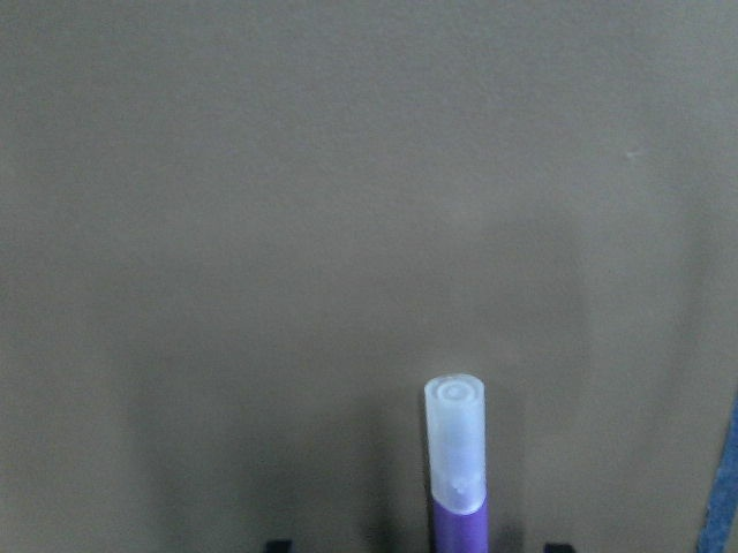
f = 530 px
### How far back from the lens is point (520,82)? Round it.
12 centimetres.

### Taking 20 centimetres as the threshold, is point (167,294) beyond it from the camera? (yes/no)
No.

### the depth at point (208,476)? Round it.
16 centimetres.

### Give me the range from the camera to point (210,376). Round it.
14 centimetres.

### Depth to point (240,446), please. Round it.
15 centimetres.

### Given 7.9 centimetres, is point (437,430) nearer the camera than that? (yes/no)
No.

